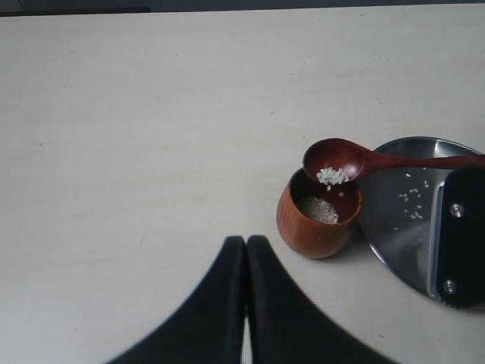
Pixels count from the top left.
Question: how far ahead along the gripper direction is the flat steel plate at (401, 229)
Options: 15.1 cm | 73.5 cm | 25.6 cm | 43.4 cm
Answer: 25.6 cm

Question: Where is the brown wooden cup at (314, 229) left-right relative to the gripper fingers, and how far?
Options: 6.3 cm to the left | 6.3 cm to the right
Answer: 6.3 cm to the right

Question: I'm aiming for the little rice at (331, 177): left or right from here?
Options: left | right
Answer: right

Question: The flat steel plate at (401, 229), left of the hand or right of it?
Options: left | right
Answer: right

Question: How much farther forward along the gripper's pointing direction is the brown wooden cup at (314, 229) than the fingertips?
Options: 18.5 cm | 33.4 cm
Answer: 18.5 cm

